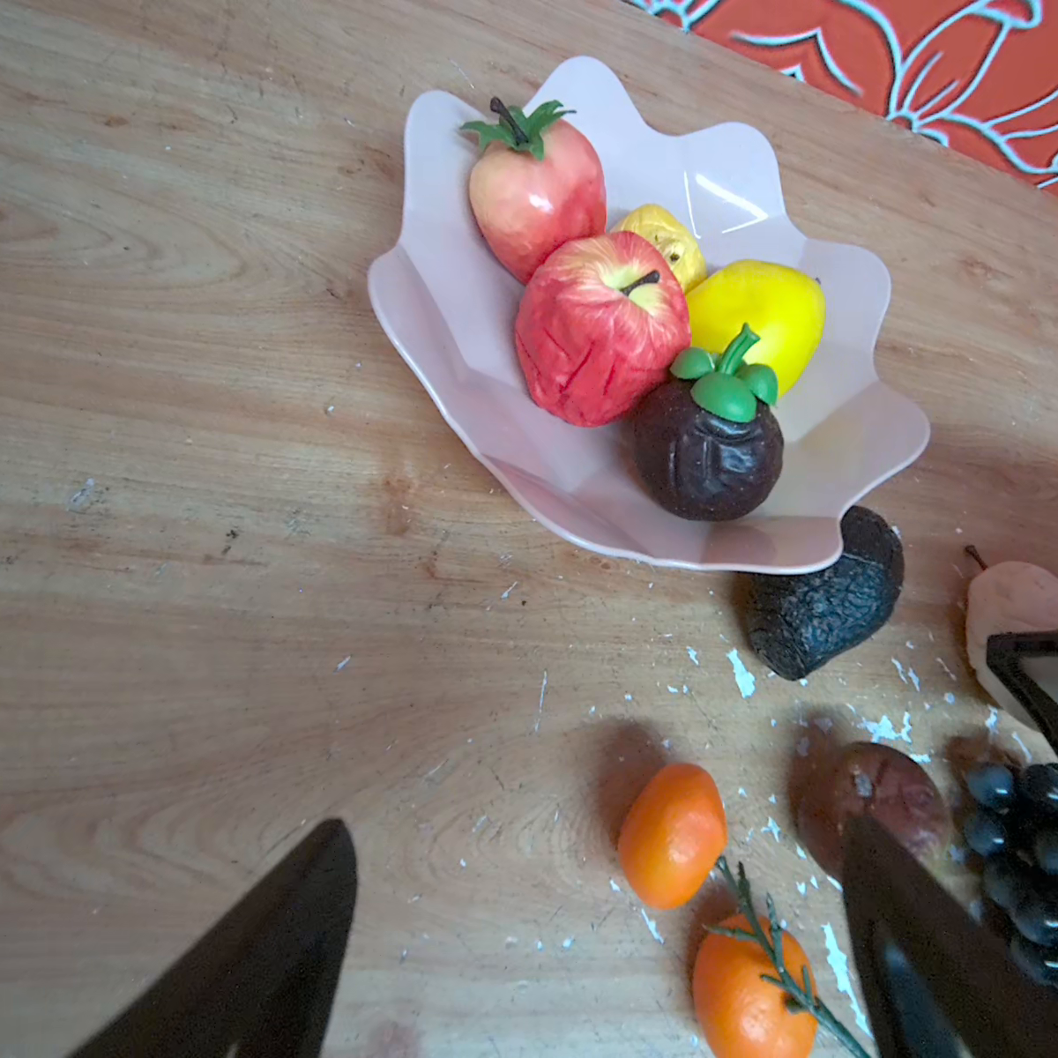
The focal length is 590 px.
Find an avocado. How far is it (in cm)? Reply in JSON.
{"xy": [813, 614], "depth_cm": 24.3}
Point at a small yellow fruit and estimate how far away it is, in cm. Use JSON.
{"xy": [666, 240], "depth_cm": 27.1}
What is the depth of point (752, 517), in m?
0.258
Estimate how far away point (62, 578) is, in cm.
19.6
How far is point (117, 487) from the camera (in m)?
0.212
